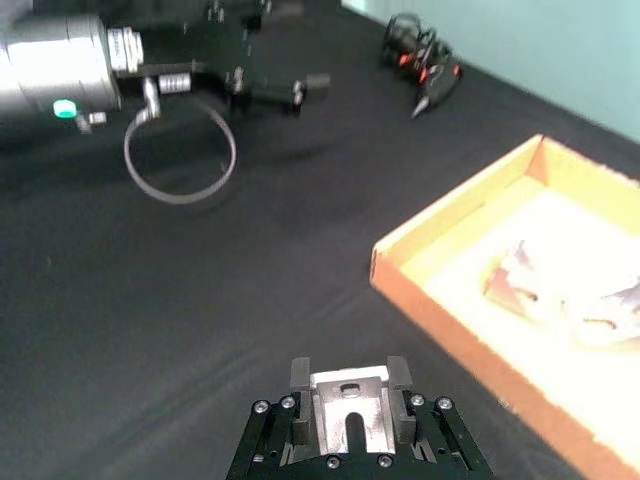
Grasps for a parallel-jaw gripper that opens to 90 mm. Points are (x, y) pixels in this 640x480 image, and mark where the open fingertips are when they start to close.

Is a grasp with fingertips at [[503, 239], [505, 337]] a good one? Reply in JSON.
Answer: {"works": true}

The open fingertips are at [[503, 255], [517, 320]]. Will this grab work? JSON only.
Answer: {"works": true}

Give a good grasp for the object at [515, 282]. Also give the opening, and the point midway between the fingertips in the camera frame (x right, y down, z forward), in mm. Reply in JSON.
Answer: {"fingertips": [[477, 269], [540, 288]], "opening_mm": 43, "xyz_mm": [135, 27, 280]}

